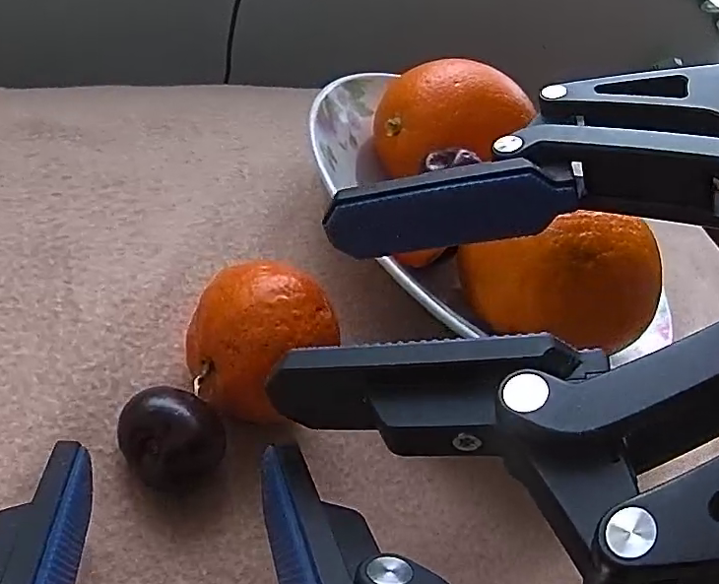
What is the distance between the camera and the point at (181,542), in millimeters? Roughly 127 millimeters.
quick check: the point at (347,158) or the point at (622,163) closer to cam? The point at (622,163).
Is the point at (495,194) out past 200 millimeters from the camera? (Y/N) N.
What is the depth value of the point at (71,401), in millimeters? Roughly 134 millimeters.
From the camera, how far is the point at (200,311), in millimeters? Roughly 145 millimeters.
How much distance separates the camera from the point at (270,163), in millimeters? Roughly 240 millimeters.
